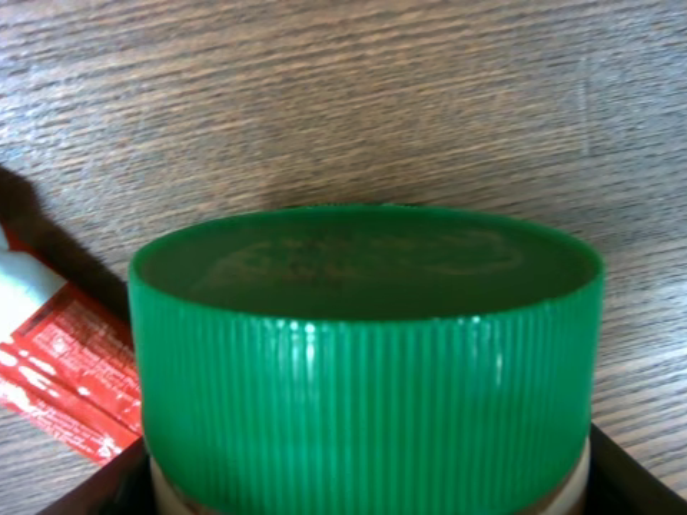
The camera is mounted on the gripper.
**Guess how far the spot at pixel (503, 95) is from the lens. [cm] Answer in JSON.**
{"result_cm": 9.5}

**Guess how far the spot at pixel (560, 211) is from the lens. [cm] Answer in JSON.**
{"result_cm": 10.5}

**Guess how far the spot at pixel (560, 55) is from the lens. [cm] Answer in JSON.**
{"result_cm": 9.3}

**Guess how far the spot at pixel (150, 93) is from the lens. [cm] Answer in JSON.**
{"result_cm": 9.2}

